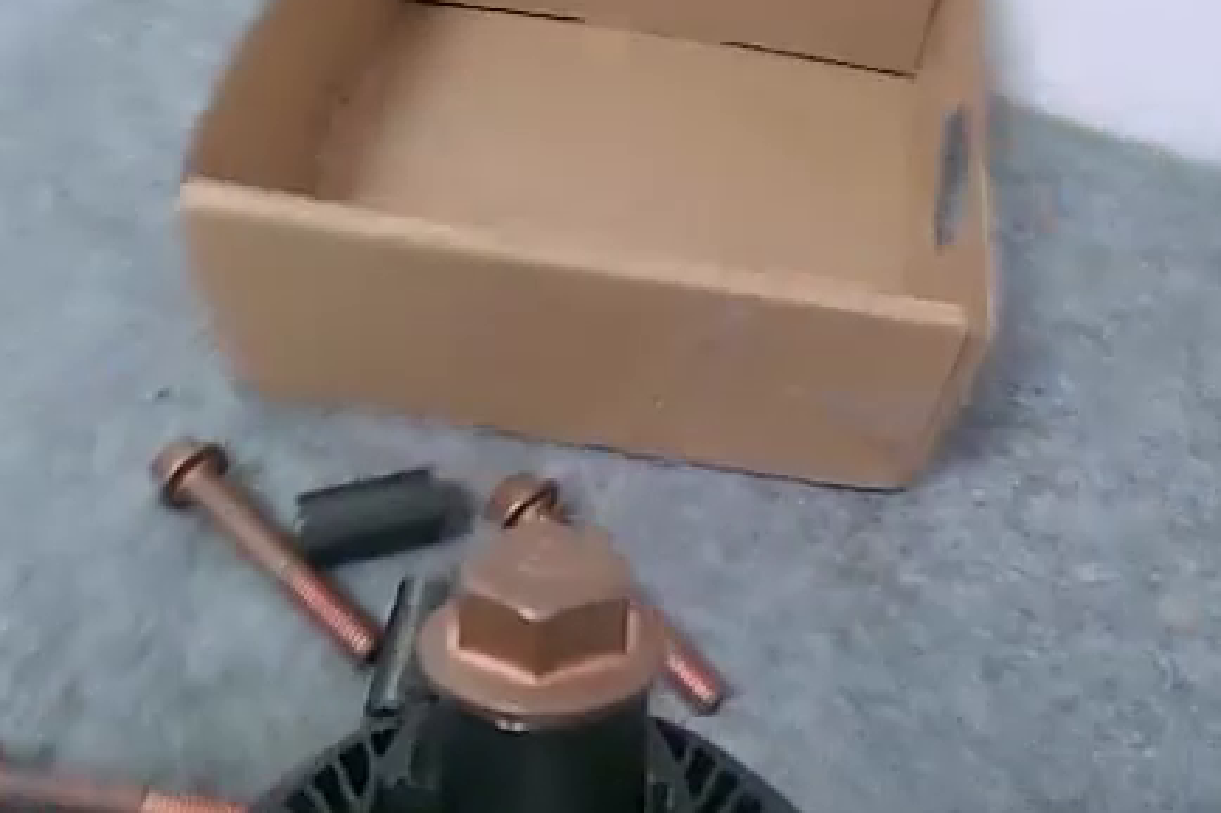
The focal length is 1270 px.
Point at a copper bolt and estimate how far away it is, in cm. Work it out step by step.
Location: (187, 471)
Opposite edges: (164, 451), (381, 631)
Size in pixels = √((381 − 164)² + (631 − 451)²) = 282 px
Physical size ≈ 7.1 cm
Depth = focal length × physical size / size in pixels = 1270 × 7.1 / 282 = 32.0 cm
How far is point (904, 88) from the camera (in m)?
0.43
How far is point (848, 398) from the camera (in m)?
0.31
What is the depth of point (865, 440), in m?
0.32
